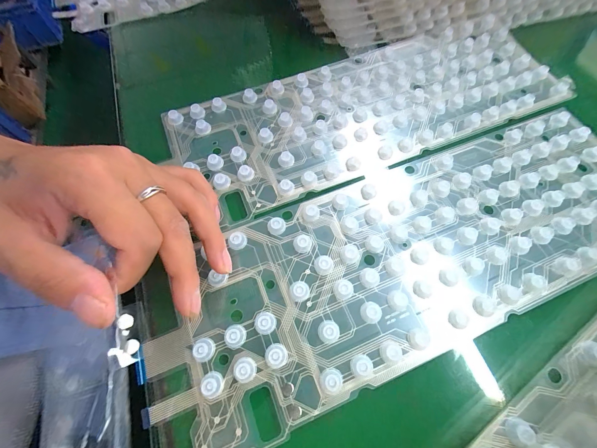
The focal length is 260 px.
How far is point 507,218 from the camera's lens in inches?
7.12

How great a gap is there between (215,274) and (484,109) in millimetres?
252

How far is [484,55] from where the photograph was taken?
0.807 feet

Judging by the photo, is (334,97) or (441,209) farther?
(334,97)

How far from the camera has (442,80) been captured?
0.23 m

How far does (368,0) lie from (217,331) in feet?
0.96

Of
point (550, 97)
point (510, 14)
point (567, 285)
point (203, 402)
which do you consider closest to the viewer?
point (203, 402)

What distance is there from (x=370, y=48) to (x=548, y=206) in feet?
0.65

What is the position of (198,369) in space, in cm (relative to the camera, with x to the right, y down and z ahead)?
(-5.7, 8.2, 14.6)

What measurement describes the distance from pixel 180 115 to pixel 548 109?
1.024ft

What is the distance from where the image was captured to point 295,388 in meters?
0.14

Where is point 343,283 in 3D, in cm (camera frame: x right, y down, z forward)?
(2.8, 3.8, 16.3)

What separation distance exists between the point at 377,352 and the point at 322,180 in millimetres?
119

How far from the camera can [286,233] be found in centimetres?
17.7

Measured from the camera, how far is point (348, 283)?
0.536ft

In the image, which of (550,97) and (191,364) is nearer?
(191,364)

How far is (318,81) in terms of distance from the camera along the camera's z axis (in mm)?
234

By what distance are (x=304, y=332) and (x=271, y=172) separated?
115 millimetres

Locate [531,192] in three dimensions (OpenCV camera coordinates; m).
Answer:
(0.172, -0.023, 0.191)

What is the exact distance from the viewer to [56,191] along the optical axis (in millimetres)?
106

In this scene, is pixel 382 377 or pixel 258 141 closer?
pixel 382 377

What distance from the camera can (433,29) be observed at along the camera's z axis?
0.835ft

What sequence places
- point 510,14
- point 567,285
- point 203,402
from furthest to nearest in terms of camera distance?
point 510,14, point 567,285, point 203,402
